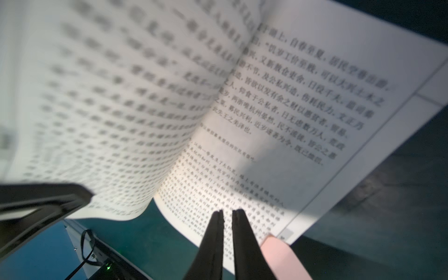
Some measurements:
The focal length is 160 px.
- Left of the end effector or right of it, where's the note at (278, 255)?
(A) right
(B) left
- A
